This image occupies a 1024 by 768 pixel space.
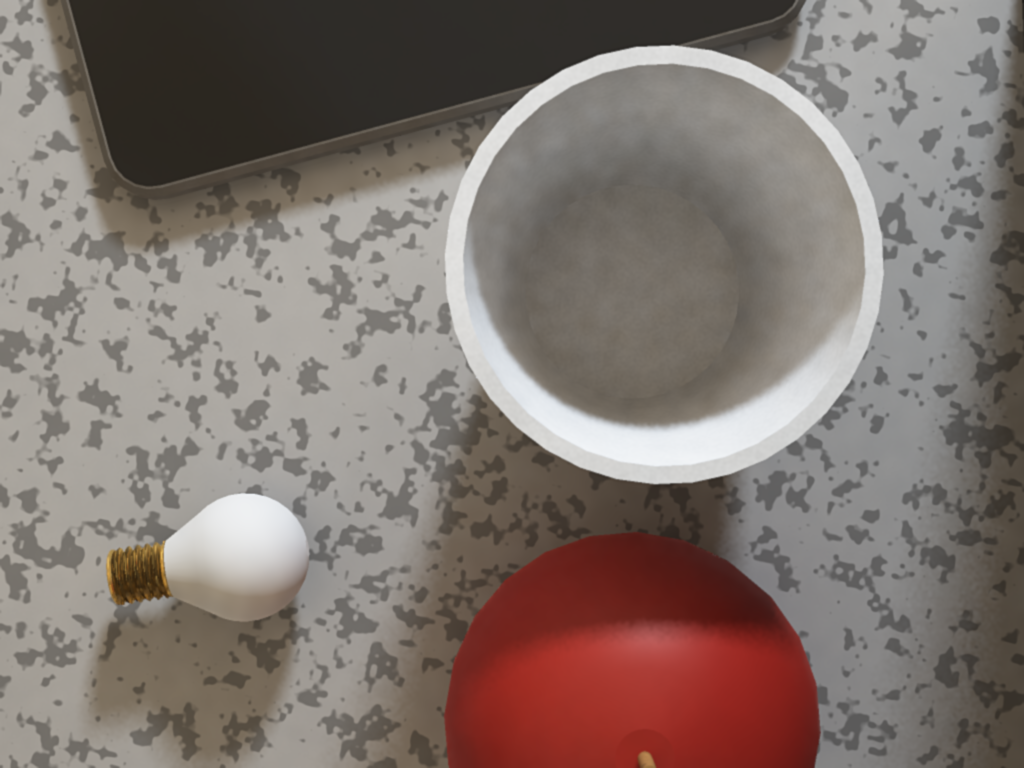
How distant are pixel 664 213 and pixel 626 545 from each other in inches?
3.05

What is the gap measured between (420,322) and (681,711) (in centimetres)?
10.8

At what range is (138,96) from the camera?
33.5 cm

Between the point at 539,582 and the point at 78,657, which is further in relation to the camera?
the point at 78,657

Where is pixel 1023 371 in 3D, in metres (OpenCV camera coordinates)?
(0.109, -0.003, 0.343)

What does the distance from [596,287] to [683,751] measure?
105mm

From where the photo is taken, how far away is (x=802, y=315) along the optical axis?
0.296 meters

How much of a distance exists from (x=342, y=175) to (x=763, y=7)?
9.5cm

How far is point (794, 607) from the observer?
1.125 feet

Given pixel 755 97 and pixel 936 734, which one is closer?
pixel 755 97

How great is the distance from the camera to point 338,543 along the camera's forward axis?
1.125 ft

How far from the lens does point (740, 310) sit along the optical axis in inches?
13.26

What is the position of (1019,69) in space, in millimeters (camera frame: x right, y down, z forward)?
(109, -67, 344)

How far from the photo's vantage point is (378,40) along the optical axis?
1.100ft

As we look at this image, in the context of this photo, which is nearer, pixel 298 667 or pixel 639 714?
pixel 639 714

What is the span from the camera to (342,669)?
34.3 cm

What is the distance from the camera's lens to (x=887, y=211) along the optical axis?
1.127ft

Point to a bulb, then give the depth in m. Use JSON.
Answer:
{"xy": [220, 561], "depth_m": 0.317}
